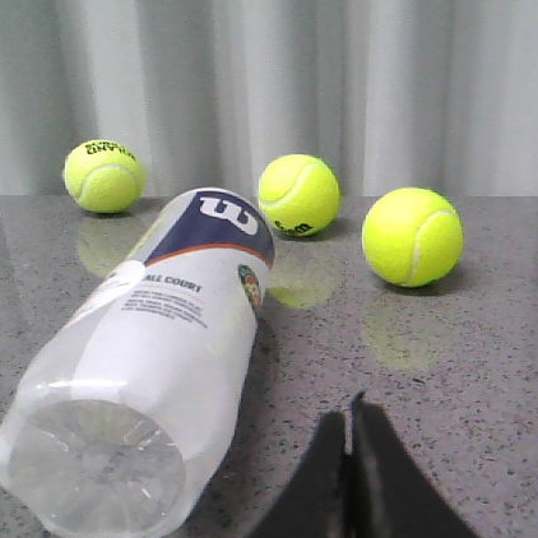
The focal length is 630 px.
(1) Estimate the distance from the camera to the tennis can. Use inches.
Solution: 8 inches
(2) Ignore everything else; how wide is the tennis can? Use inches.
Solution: 3 inches
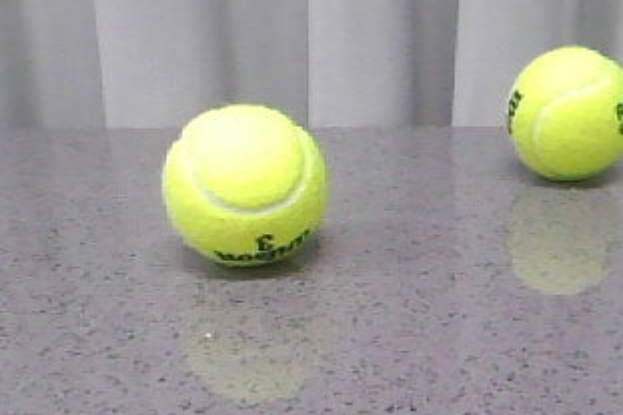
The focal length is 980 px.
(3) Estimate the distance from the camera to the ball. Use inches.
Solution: 15 inches
